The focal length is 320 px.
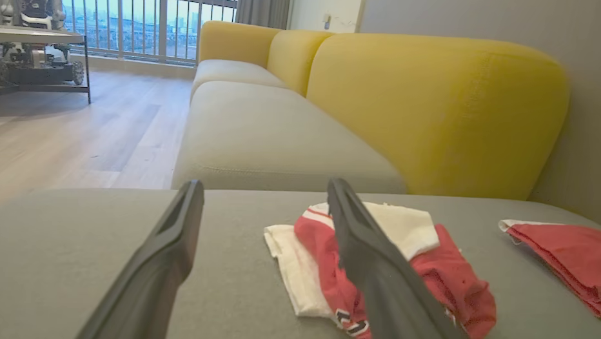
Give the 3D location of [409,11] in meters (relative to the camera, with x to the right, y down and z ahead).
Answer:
(0.501, -0.732, 1.490)

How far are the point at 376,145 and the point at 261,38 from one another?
2161 mm

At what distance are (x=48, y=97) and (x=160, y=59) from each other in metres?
1.841

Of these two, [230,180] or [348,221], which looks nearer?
[348,221]

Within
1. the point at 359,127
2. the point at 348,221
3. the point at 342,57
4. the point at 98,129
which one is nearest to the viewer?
the point at 348,221

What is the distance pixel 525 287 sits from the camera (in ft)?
1.295

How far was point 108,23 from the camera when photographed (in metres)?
3.397

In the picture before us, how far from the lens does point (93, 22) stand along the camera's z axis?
3.353 metres

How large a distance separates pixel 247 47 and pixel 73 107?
153.3 cm

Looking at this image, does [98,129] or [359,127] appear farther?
[98,129]

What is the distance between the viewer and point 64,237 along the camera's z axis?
0.328 metres

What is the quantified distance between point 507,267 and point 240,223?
0.345 metres

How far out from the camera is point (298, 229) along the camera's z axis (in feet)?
1.229

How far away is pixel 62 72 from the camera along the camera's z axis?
7.522 ft

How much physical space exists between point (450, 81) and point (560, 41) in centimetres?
33.7

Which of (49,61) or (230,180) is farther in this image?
(49,61)

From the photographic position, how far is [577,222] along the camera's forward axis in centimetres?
65.5

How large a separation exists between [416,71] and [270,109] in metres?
0.486

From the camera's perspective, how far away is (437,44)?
0.882 m

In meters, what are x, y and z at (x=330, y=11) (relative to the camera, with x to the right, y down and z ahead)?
(0.224, -1.180, 2.350)

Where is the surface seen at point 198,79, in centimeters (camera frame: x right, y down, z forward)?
(-60.0, -53.2, 179.8)

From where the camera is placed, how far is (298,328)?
282mm

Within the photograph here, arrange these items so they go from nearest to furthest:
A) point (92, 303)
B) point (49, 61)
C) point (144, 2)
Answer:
1. point (92, 303)
2. point (49, 61)
3. point (144, 2)
